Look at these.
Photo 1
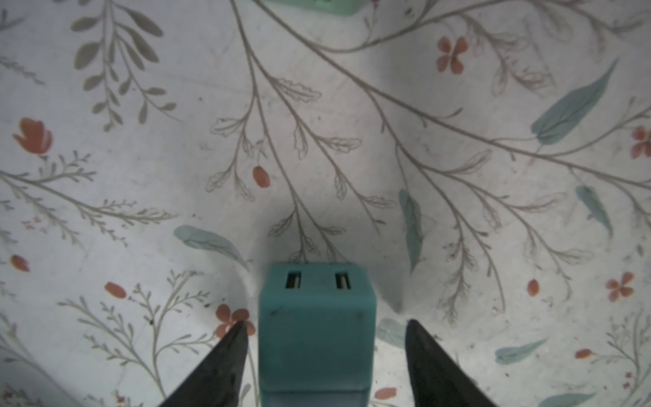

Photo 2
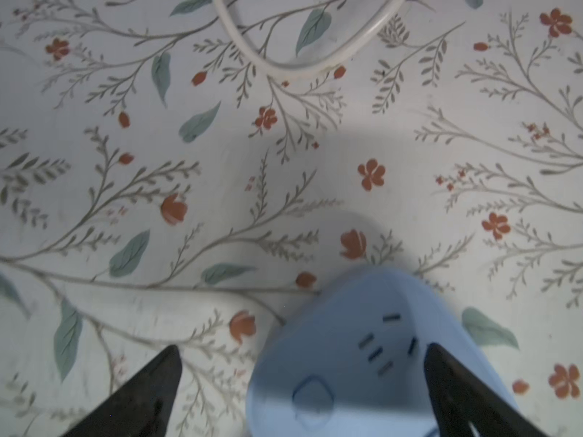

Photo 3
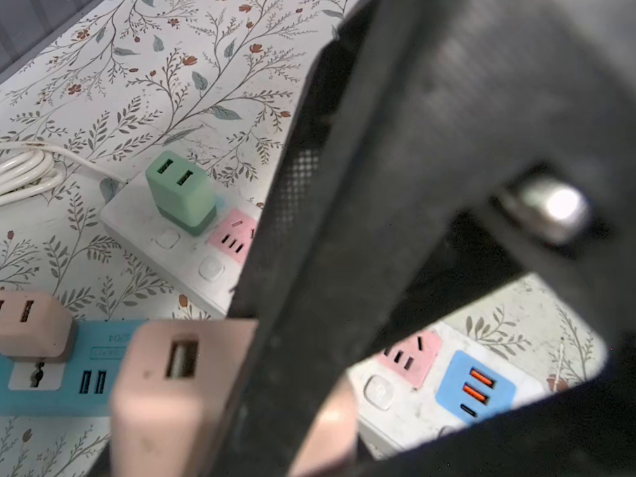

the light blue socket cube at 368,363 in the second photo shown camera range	10.2 cm
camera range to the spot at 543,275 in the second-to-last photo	12.8 cm
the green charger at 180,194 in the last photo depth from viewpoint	26.1 cm
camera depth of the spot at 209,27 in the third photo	47.0 cm
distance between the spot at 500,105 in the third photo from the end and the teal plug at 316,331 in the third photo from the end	10.0 cm
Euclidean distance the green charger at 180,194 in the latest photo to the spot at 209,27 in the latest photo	29.4 cm
